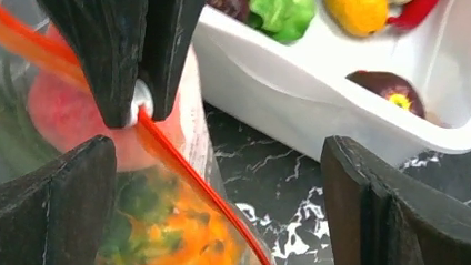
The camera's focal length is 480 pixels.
> In this picture, the orange pineapple located at 184,263 is left of the gripper or right?
left
